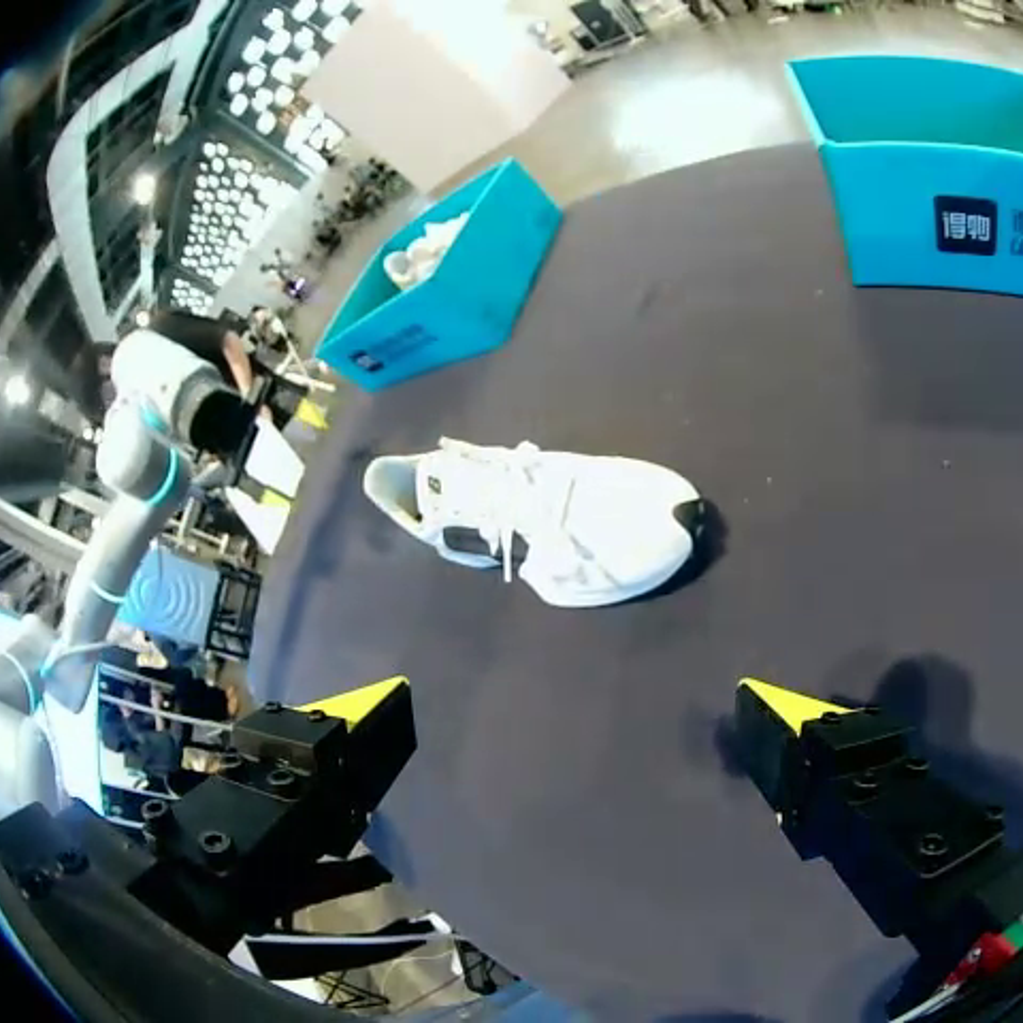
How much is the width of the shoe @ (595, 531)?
96 mm wide.
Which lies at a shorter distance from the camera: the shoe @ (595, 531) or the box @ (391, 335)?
The shoe is closest.
